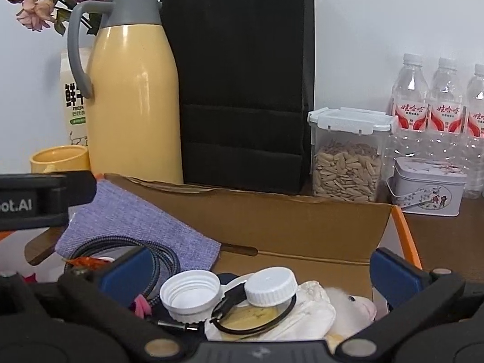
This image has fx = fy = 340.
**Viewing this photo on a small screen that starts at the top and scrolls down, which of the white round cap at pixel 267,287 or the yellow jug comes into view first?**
The yellow jug.

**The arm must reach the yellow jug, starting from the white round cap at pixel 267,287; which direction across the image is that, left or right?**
Left.

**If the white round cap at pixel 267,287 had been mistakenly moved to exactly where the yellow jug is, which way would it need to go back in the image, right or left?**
Right.

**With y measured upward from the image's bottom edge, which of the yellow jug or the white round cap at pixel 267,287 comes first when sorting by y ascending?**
The white round cap.

